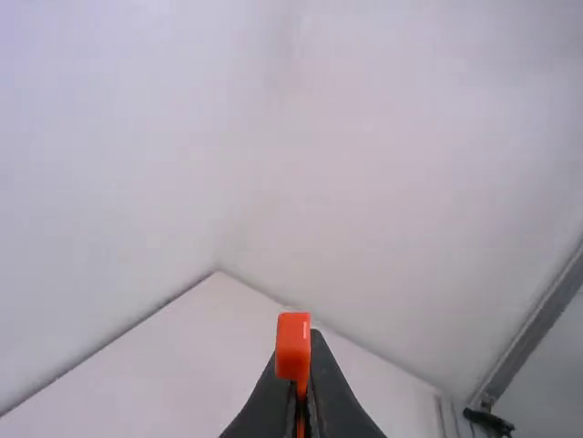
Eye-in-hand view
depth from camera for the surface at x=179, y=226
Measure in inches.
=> 29.3 in
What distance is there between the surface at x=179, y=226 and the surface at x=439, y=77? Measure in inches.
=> 26.1 in
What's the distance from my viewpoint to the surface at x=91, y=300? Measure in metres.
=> 0.573 m
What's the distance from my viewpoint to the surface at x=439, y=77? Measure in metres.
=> 0.800 m
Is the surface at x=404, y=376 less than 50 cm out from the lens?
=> no
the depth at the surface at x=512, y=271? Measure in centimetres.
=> 83.8 cm
